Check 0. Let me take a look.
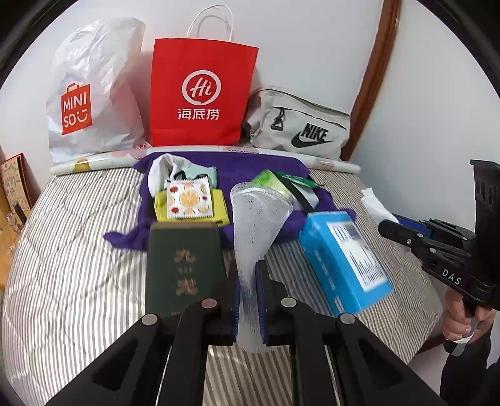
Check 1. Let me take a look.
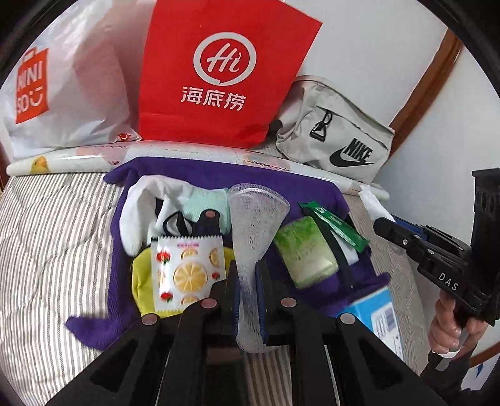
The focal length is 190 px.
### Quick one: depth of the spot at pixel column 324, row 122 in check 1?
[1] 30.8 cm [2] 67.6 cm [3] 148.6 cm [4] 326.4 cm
1

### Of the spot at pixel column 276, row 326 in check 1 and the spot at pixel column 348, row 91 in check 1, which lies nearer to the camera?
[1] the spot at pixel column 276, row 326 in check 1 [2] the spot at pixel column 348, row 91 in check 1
1

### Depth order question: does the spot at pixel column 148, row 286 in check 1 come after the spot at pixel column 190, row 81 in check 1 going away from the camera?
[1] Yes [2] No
2

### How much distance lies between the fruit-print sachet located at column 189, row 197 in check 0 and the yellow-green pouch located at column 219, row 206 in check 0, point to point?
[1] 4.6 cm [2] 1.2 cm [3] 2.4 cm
1

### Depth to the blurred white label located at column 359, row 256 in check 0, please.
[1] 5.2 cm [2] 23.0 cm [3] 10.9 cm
2

